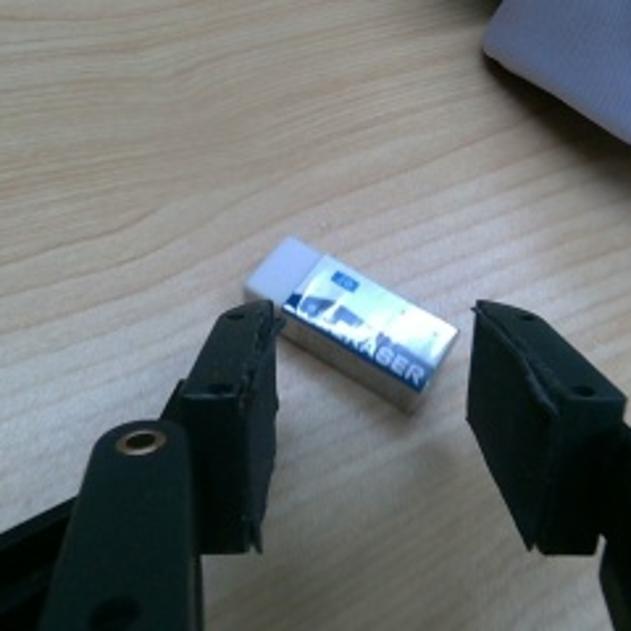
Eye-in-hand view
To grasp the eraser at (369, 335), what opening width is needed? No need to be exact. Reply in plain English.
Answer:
0.02 meters
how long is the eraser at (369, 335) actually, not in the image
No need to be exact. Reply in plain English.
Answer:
My estimate is 0.04 meters.
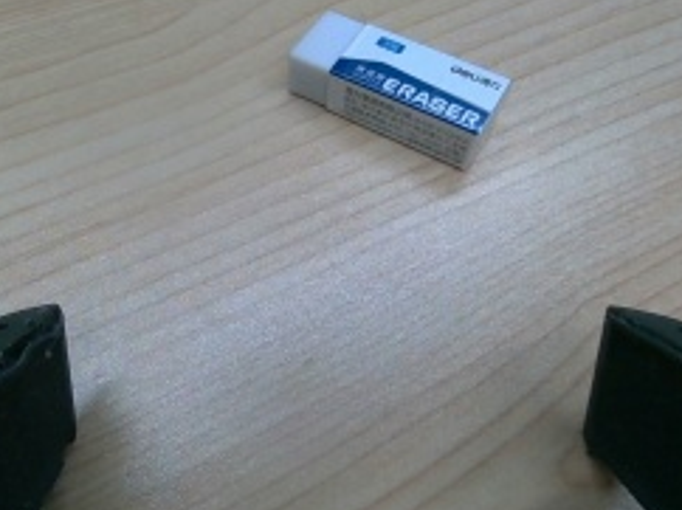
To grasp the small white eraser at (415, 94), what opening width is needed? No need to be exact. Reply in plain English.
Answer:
0.02 meters
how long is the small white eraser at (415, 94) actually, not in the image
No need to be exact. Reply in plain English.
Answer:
My estimate is 0.04 meters.
